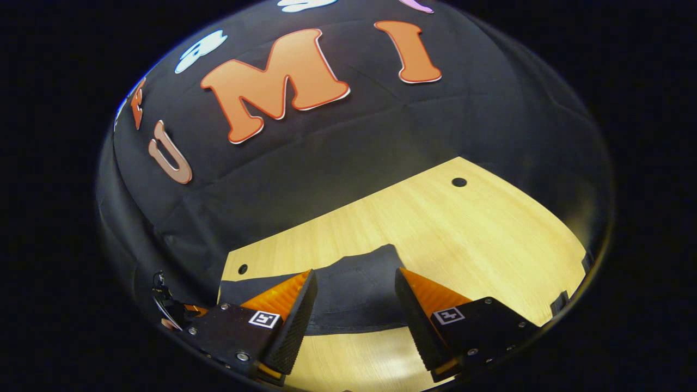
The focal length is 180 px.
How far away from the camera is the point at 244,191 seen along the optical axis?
1.663 ft

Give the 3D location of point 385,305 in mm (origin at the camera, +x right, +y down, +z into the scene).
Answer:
(71, 235, 283)

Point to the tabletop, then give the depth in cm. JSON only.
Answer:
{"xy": [463, 239], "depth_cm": 35.2}

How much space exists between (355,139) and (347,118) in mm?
73

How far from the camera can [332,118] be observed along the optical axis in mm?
421

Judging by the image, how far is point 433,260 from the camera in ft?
1.123

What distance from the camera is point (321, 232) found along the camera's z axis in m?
0.556

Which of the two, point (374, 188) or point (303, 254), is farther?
point (374, 188)

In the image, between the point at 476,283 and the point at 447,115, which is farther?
the point at 447,115

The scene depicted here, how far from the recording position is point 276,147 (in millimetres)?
441

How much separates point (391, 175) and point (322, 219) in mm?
305

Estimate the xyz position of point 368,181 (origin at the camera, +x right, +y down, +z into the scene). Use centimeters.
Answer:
(6.7, -7.3, 59.0)

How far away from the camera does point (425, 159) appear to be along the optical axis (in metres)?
0.577

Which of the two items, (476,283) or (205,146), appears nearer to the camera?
(476,283)

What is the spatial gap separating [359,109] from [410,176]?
336mm

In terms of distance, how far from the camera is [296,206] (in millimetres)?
590

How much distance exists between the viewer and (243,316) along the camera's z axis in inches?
2.43

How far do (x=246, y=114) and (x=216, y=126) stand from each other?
0.108m
